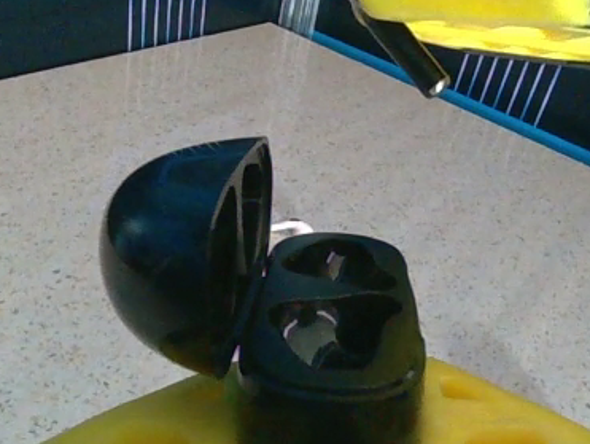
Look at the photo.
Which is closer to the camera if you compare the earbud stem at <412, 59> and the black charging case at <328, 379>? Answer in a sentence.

Comparing the earbud stem at <412, 59> and the black charging case at <328, 379>, the smaller distance from the camera belongs to the black charging case.

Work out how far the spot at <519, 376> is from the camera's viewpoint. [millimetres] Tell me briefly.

The depth of the spot at <519, 376> is 384 mm.

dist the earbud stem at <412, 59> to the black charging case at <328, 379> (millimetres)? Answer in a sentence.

The Euclidean distance from the earbud stem at <412, 59> to the black charging case at <328, 379> measures 70 mm.

